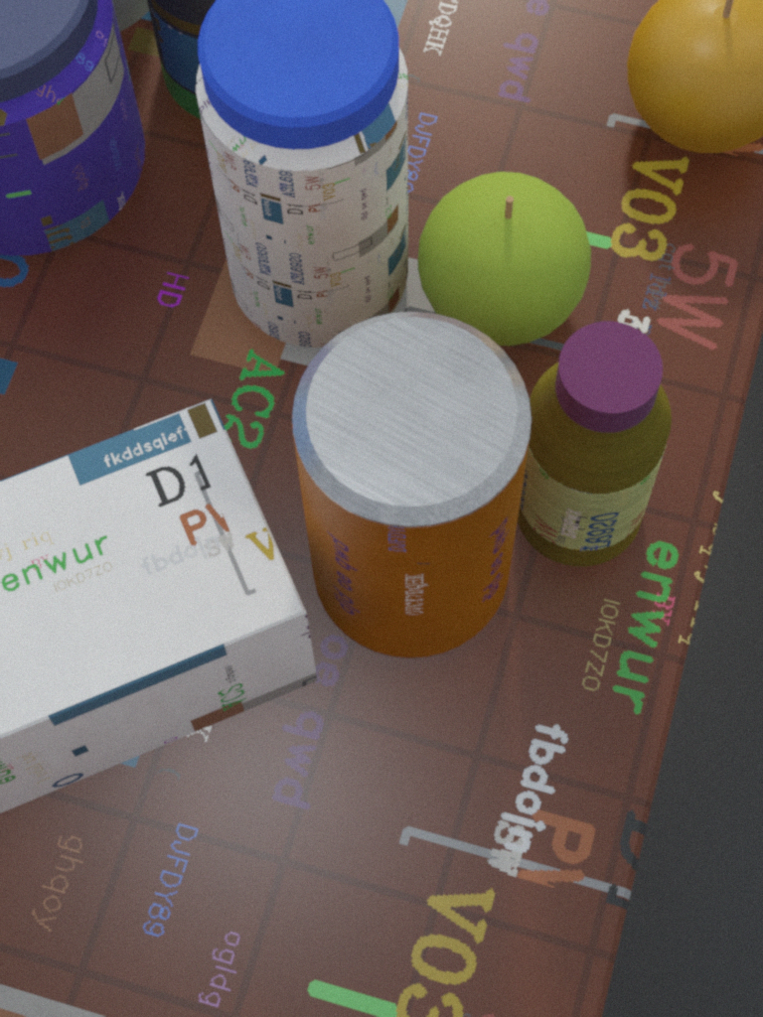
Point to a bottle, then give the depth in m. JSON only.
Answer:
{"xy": [594, 445], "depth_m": 0.511}

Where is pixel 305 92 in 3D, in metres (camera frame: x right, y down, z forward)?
(-0.022, -0.120, 0.500)

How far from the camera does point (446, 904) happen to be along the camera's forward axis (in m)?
0.543

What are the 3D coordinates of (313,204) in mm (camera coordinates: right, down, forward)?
(-21, -93, 530)

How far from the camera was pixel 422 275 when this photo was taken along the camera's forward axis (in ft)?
1.952

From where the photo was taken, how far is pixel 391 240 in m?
0.576

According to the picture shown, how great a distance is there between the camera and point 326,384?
47.8 centimetres

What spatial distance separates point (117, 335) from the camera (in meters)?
0.624

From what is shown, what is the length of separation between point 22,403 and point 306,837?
0.612 feet

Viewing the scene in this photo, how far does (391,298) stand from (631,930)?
0.974 meters

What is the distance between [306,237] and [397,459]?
0.111 metres

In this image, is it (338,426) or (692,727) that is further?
(692,727)

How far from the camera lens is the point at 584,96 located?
26.07 inches

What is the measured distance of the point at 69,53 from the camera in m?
0.557

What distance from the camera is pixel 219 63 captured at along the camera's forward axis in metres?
0.505

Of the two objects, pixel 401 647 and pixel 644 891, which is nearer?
pixel 401 647

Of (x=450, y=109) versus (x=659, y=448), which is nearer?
(x=659, y=448)

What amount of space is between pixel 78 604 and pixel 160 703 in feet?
0.135
